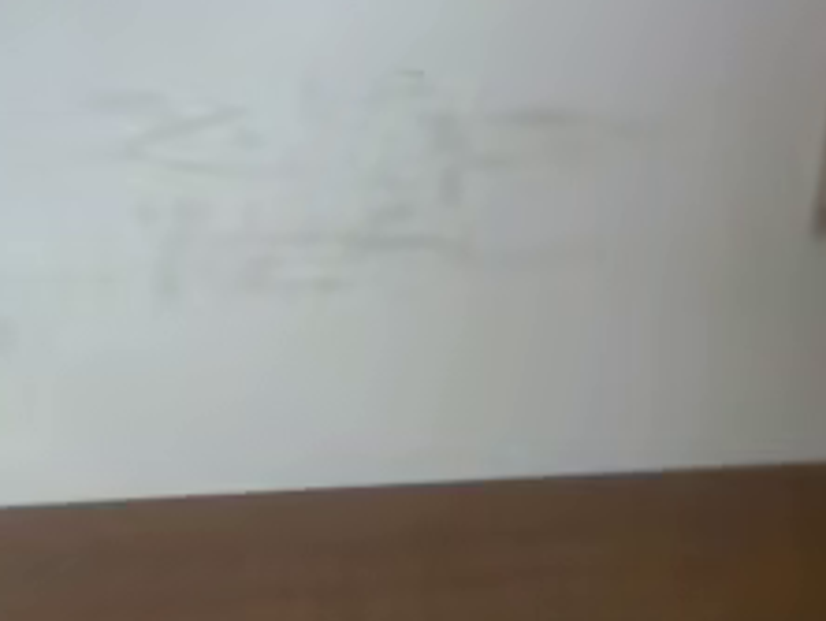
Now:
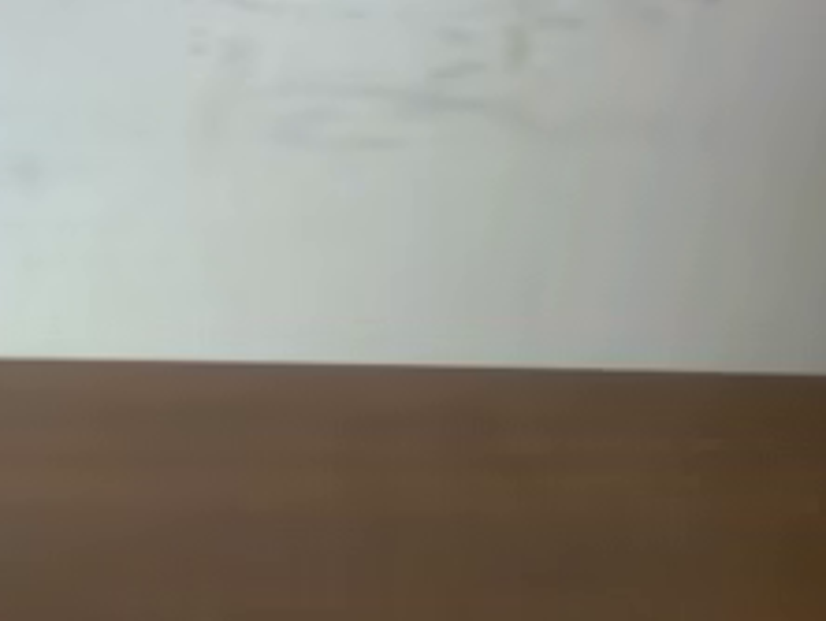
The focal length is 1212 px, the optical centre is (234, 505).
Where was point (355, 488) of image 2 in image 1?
[329, 617]
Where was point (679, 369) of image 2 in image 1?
[633, 470]
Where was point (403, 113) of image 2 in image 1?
[348, 255]
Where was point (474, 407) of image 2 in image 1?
[439, 524]
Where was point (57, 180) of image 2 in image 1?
[27, 339]
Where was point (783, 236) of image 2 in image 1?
[717, 339]
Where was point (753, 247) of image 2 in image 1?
[690, 351]
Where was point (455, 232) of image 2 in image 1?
[408, 359]
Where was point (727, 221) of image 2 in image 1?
[663, 330]
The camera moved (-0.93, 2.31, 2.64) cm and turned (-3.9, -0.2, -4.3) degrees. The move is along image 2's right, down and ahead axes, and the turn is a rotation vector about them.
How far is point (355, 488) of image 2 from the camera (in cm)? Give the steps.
Match in image 1: (329, 617)
Lens distortion: small
Without the rotation = (329, 617) rotated by (3.9, 0.2, 4.3) degrees = (327, 541)
Shift in y = 541 - 488 = 53 px
Pixels from centre = 541 - 505 = 36 px
Depth = (focal length * move down - pixels from centre * move ahead) / shift = (1212 * 2.31 - 36 * 2.64) / 53 = (2799.72 - 95.04) / 53 = 2704.68 / 53 = 51.0 cm
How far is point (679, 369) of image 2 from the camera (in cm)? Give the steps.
Match in image 1: (633, 470)
Lens distortion: small
Without the rotation = (633, 470) rotated by (3.9, 0.2, 4.3) degrees = (644, 418)
Shift in y = 418 - 369 = 49 px
Pixels from centre = 418 - 505 = -87 px
Depth = (focal length * move down - pixels from centre * move ahead) / shift = (1212 * 2.31 - (-87) * 2.64) / 49 = (2799.72 - (-229.68)) / 49 = 3029.4 / 49 = 61.8 cm
